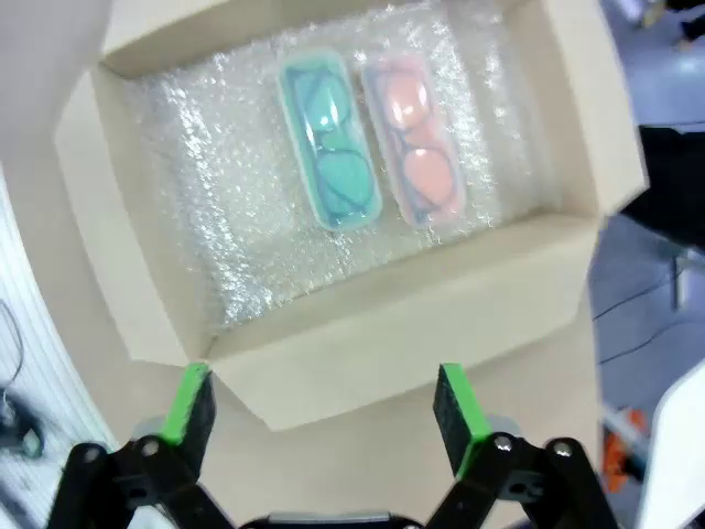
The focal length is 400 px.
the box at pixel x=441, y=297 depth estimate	11.7in.
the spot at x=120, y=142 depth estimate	9.8in.
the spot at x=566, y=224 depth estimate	12.4in.
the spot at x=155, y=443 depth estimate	3.4in.
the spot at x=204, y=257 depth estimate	13.2in.
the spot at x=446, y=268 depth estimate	12.4in.
